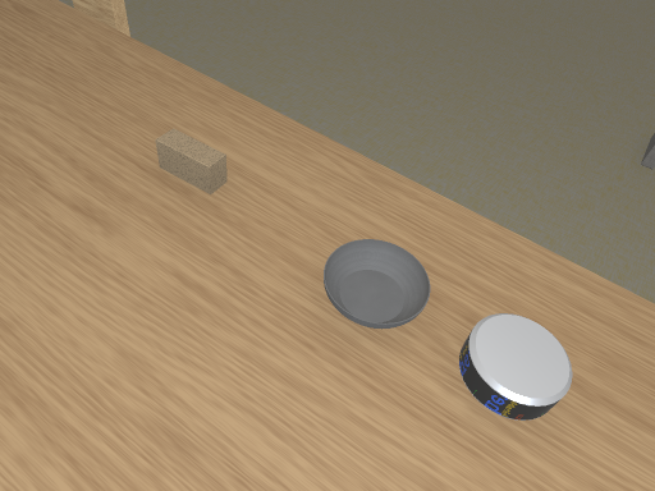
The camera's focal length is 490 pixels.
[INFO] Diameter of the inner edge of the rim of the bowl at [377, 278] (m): 0.096 m
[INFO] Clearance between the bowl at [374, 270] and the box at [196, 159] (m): 0.159 m
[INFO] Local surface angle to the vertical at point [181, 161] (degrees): 1 deg
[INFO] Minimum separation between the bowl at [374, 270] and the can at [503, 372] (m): 0.044 m
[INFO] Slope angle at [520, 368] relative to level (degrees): 0 deg
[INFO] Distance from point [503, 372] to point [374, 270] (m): 0.155 m
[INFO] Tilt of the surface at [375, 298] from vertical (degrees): 90 deg
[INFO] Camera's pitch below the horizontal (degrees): 47 deg
